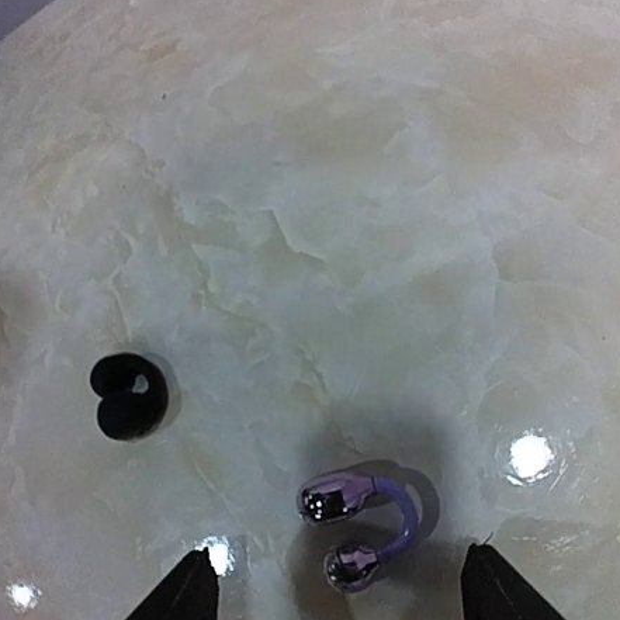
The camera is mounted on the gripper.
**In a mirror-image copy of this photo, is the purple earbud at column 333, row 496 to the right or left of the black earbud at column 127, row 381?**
left

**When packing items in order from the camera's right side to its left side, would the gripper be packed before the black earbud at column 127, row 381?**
yes

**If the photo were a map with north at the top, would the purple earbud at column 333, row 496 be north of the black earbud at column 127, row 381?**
no

